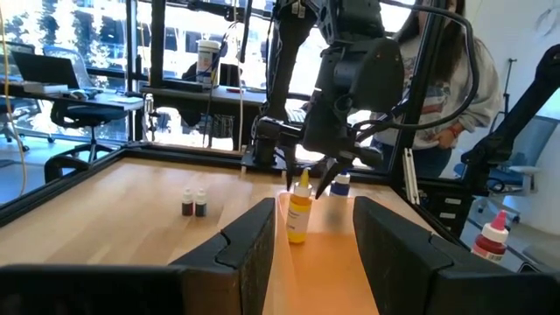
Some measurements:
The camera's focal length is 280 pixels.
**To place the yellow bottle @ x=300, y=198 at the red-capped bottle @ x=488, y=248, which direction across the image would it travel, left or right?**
right

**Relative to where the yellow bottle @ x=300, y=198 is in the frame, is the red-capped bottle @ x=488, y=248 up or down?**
down

